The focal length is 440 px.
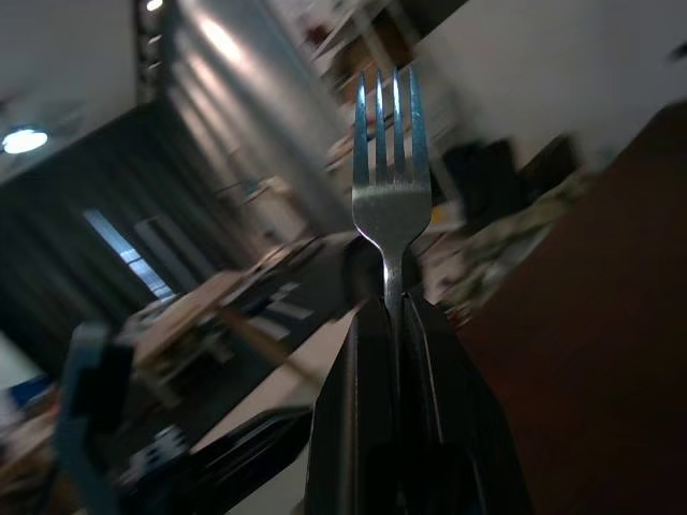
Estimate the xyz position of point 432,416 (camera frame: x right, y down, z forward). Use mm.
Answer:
(13, 26, 68)

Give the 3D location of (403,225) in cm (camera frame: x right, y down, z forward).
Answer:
(1.7, -0.7, 12.5)

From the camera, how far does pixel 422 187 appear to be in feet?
0.427

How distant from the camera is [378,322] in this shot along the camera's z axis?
3.55 inches

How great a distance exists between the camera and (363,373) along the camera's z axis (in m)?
0.076

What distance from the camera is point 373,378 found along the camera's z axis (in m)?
0.075

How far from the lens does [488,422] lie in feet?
0.227

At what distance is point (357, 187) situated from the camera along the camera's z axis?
0.434 ft

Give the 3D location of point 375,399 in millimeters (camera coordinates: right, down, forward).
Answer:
(5, 24, 71)

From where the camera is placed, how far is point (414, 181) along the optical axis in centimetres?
12.6

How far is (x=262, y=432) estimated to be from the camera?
22.3cm

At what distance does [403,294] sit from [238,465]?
0.508ft

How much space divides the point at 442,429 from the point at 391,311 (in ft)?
0.134

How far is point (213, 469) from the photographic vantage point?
210 millimetres

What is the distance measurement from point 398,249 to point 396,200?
14mm
